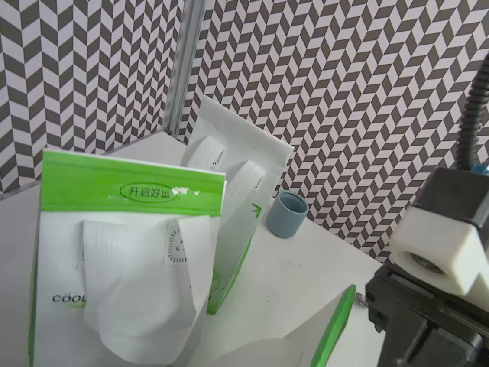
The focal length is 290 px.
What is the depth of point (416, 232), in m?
0.129
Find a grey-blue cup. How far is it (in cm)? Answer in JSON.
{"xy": [289, 208], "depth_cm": 64.2}
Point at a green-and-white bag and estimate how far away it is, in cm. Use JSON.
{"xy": [127, 226], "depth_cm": 19.4}
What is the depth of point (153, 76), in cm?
63.0
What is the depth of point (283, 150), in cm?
33.6
